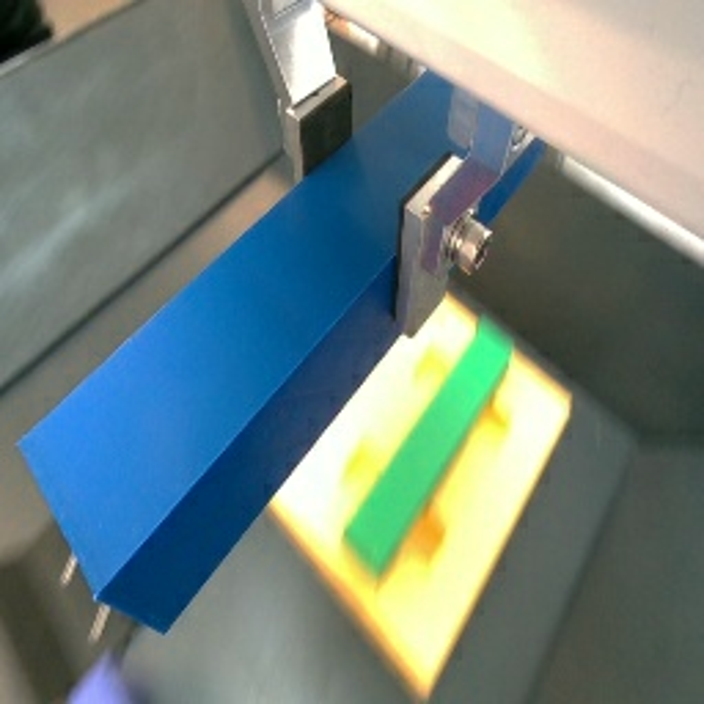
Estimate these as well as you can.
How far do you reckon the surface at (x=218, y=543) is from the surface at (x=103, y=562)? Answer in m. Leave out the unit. 0.029
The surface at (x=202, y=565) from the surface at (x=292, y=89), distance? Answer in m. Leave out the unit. 0.101
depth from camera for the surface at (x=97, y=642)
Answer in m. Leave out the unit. 0.358
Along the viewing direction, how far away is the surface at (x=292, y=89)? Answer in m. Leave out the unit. 0.125
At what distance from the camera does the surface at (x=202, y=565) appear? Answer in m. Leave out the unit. 0.103
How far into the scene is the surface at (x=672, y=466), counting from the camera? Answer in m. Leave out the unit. 0.392
